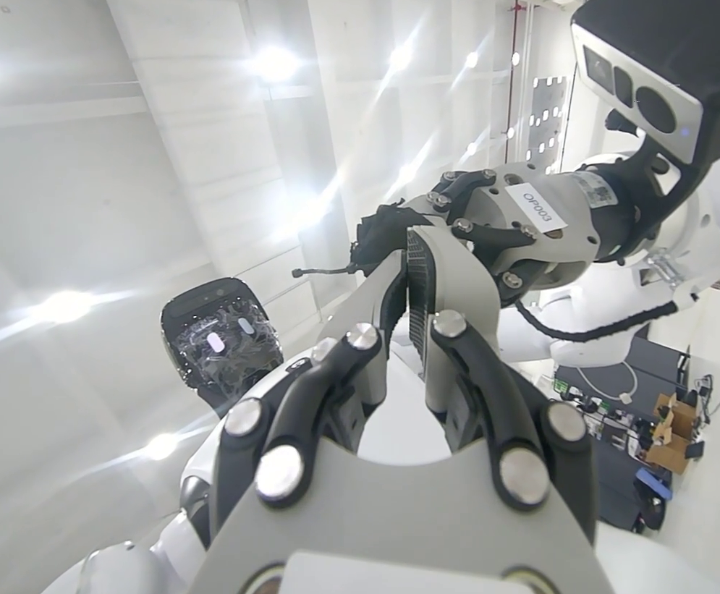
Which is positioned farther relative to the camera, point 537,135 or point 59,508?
point 537,135

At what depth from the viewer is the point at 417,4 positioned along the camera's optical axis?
4.618 meters

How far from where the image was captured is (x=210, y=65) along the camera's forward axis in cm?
399.9

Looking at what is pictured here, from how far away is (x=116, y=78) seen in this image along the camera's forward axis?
3956 millimetres

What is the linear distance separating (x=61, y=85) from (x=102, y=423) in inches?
156.16

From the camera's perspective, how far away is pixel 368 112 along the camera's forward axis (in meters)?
4.989

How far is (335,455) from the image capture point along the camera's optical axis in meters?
0.070

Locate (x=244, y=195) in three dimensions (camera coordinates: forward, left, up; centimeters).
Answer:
(486.8, 166.7, 154.1)

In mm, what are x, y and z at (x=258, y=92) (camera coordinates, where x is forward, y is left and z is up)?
(4363, 1404, 2890)

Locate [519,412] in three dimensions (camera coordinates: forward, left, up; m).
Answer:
(0.065, -0.033, -0.023)

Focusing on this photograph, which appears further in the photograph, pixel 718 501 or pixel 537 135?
pixel 537 135

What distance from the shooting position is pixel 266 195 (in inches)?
197.78

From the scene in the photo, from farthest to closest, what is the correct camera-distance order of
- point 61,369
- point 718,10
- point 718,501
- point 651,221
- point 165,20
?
point 61,369
point 165,20
point 718,501
point 651,221
point 718,10

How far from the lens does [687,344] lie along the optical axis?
147.55 inches

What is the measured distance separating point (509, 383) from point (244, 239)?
5469 millimetres

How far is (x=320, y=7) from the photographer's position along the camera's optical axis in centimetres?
407.9

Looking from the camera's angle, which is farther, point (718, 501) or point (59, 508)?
point (59, 508)

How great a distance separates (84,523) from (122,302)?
2.672 m

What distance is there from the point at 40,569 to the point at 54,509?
60.6 cm

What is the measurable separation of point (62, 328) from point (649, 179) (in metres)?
5.363

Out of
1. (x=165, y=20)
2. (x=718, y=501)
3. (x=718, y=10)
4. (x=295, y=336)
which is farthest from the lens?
(x=295, y=336)

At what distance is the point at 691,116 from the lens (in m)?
0.073

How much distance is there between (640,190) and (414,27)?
6.544m
